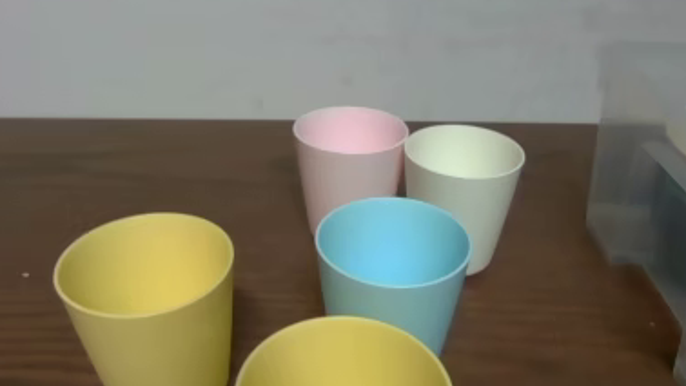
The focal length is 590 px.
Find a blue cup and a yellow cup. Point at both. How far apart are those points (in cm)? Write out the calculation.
Blue cup: at (392, 245), depth ~ 32.2 cm
Yellow cup: at (144, 278), depth ~ 29.3 cm
Difference across the image ~ 12.5 cm
Depth difference = 32.2 - 29.3 = 2.9 cm
Straight-line distance = sqrt(difference across the image**2 + depth difference**2) = sqrt(12.5**2 + 2.9**2) = 12.8 cm
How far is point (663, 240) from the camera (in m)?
0.352
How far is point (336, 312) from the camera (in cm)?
28.4
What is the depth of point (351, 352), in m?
0.239
